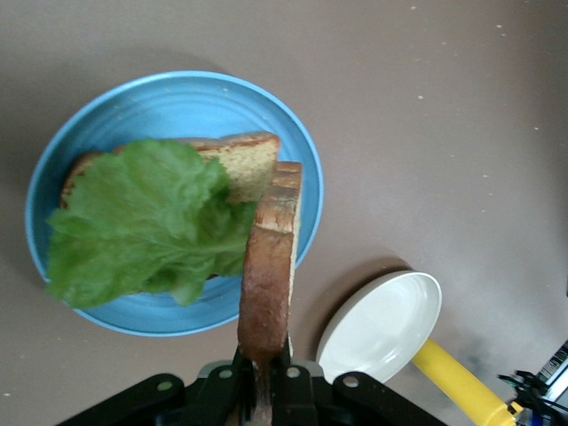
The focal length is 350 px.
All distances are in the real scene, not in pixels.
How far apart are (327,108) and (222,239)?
14.1 cm

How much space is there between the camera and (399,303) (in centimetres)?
45.5

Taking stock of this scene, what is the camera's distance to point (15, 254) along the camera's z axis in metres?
0.22

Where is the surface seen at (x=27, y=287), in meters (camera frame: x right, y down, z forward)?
(-0.174, 0.048, 0.229)

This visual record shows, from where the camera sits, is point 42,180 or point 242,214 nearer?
point 42,180

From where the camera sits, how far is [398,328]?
1.599 ft

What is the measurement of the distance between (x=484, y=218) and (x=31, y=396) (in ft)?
1.76

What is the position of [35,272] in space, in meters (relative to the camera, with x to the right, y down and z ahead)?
(-0.167, 0.037, 0.227)

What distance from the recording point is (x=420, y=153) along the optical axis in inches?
13.96

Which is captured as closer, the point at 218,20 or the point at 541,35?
the point at 218,20

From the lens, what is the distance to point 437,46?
0.999ft

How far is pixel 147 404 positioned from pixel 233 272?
0.466ft

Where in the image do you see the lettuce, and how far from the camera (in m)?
(146, 223), 0.192 m

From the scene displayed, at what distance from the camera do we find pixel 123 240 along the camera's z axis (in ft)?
0.62

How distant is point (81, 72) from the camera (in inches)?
7.56

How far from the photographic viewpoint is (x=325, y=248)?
1.148 ft

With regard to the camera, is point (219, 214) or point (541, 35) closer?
point (219, 214)

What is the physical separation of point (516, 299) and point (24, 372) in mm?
779
